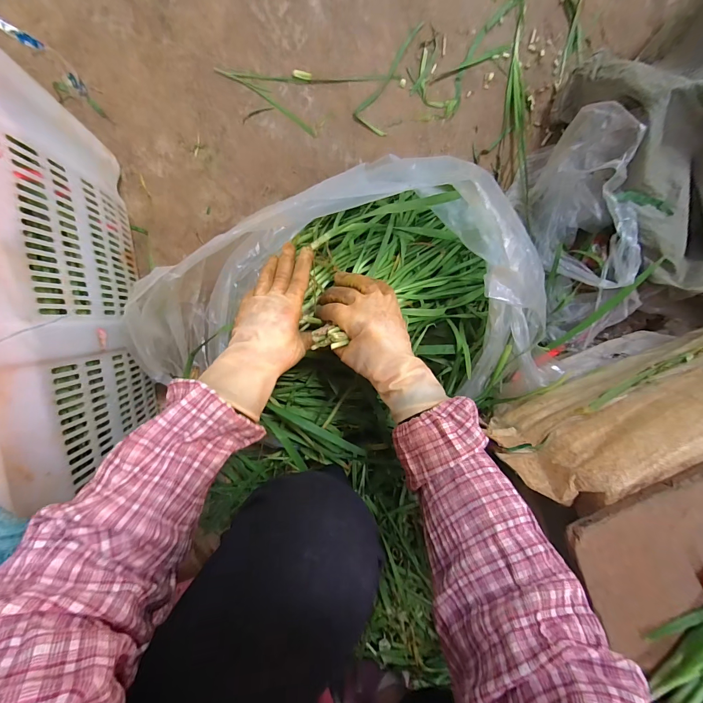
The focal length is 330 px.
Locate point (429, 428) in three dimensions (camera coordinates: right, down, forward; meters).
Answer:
(0.076, 0.075, 0.322)

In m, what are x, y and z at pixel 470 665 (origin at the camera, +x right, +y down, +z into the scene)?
(0.089, 0.235, 0.249)

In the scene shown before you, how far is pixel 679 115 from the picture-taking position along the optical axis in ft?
1.419

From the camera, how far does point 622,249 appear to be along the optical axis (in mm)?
485

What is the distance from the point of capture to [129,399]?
471 mm

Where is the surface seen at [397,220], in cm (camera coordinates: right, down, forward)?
(6.8, -19.2, 48.7)

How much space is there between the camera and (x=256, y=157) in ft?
1.855

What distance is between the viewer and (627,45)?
597 mm

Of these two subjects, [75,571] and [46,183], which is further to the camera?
[46,183]

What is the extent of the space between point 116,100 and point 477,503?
766 mm

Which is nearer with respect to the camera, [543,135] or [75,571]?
[75,571]

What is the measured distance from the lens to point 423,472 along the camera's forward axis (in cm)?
32.0

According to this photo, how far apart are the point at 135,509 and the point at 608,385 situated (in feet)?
1.622

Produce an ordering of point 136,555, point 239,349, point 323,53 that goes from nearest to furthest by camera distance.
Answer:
1. point 136,555
2. point 239,349
3. point 323,53

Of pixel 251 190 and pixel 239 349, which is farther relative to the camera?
pixel 251 190

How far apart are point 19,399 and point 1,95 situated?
288 mm

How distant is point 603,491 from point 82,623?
16.01 inches

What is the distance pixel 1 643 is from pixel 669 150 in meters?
0.821

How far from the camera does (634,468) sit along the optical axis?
0.300m

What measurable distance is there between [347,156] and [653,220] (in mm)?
479

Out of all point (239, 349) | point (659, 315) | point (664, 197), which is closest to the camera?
point (239, 349)

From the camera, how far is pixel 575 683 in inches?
7.82

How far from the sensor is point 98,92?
0.529 meters
